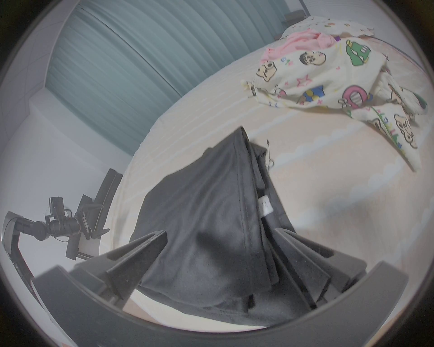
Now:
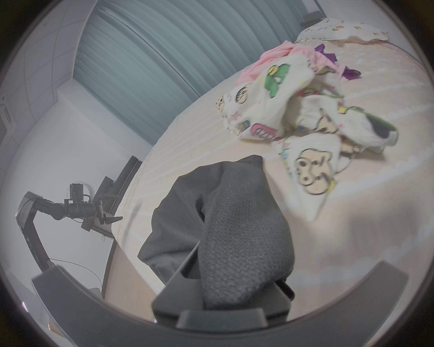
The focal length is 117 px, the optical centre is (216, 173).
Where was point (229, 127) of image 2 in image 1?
[273, 101]
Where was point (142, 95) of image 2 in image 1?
[118, 99]
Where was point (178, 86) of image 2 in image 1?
[158, 87]
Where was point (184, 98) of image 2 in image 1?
[164, 99]
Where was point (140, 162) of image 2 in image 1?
[120, 174]
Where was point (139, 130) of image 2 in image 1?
[115, 140]
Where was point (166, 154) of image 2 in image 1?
[162, 153]
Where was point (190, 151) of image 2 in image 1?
[212, 138]
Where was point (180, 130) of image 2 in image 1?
[172, 126]
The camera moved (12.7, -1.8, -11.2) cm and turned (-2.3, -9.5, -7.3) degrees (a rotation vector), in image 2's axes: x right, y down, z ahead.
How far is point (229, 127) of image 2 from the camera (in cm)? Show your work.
Match in image 1: (273, 101)
Lens distortion: too large to triangulate
Estimated depth ≈ 28.0 cm
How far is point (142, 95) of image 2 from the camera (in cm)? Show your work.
Match in image 1: (118, 99)
Lens distortion: too large to triangulate
Estimated depth ≈ 142.5 cm
